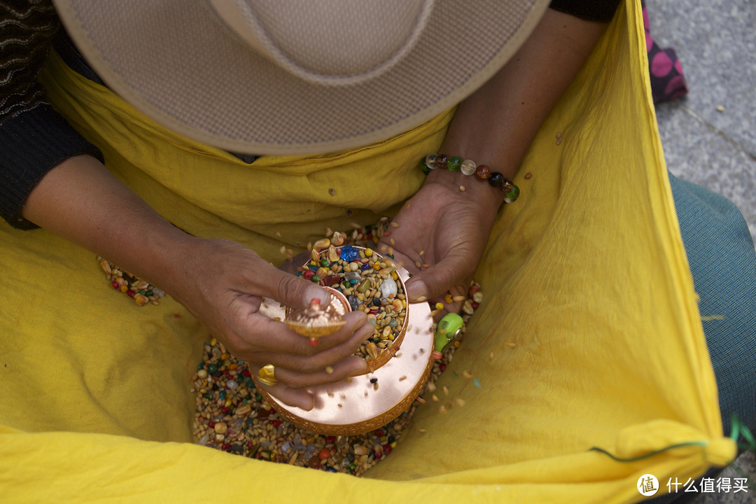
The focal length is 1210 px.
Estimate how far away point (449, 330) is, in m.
0.818
